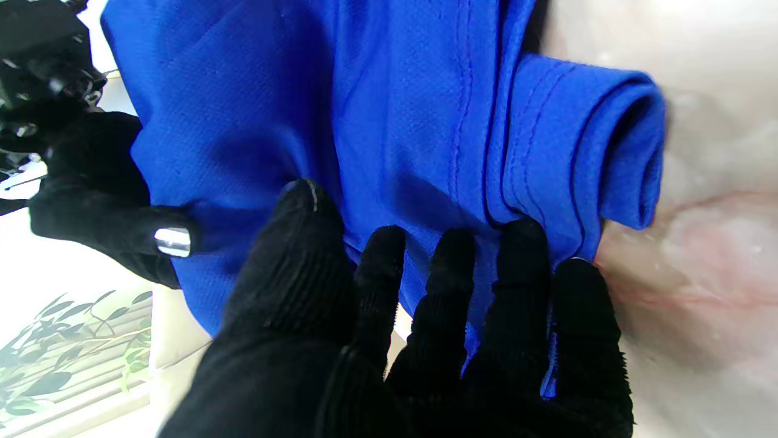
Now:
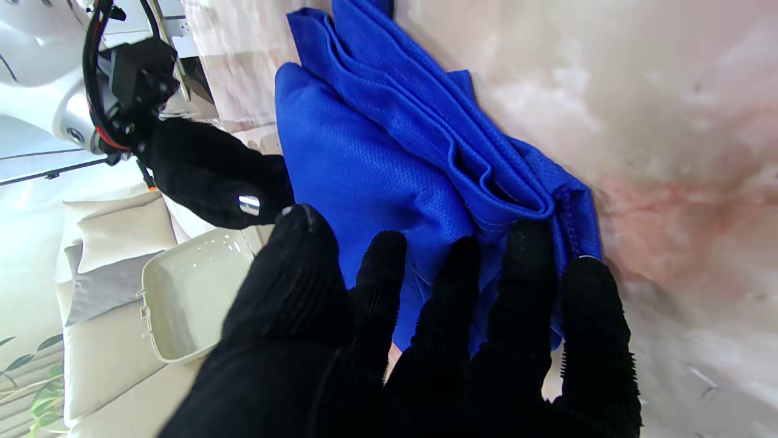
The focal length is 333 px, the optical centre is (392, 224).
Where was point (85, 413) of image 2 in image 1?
[164, 367]
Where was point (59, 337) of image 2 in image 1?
[147, 294]
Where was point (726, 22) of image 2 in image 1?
out of view
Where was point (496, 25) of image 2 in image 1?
out of view
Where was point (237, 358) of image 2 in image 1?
on the gripper
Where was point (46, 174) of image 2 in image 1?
hidden
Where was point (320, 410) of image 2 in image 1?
on the gripper
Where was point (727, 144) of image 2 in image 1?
out of view
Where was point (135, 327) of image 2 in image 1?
hidden
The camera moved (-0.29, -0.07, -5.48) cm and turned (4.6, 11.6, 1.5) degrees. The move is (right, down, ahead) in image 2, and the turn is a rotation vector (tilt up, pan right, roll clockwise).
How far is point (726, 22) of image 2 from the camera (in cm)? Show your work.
Same point in image 1: out of view, so can't triangulate
Depth: about 7.8 cm
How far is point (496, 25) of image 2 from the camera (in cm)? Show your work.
Same point in image 1: out of view, so can't triangulate
Depth: about 12.5 cm
